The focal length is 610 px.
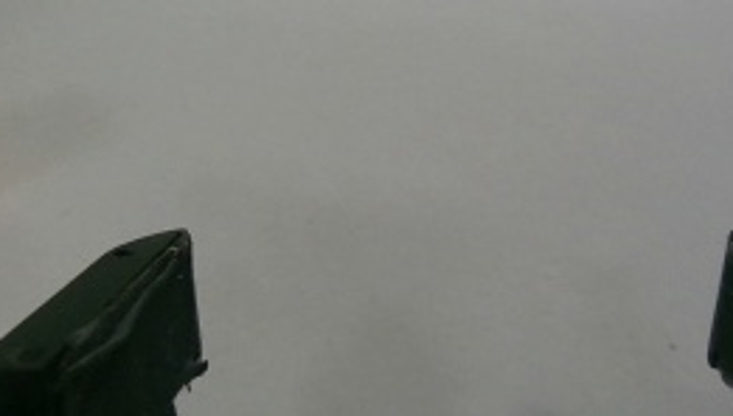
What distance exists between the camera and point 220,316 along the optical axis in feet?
0.46

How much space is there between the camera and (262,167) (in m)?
0.17

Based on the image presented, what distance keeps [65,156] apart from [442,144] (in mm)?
108

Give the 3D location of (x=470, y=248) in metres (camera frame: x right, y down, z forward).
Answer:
(0.026, 0.010, 0.149)

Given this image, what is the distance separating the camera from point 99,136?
18.5cm

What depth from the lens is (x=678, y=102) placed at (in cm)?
18.4

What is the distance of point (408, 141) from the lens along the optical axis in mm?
177

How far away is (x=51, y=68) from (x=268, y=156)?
0.303ft

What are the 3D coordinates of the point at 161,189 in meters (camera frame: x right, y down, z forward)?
(-0.055, -0.005, 0.168)

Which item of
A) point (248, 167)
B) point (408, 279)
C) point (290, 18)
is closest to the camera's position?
point (408, 279)

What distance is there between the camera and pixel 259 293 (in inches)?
5.60

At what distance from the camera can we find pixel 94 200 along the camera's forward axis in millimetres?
166

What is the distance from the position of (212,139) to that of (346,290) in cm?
6.9

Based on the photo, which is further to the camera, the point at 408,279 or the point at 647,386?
the point at 408,279

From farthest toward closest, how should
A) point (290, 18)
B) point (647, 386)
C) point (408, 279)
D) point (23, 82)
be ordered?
point (290, 18) → point (23, 82) → point (408, 279) → point (647, 386)

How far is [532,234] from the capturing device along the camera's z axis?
151 millimetres

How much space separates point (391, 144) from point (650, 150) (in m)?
0.07

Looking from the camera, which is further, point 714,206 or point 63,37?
point 63,37

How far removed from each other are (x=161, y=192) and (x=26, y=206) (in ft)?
0.12

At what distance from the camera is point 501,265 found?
0.474 ft

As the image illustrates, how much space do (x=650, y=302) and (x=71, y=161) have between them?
15.8 cm

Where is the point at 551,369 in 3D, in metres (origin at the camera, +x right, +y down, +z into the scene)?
(0.039, 0.034, 0.126)

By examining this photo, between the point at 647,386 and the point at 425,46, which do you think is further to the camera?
the point at 425,46
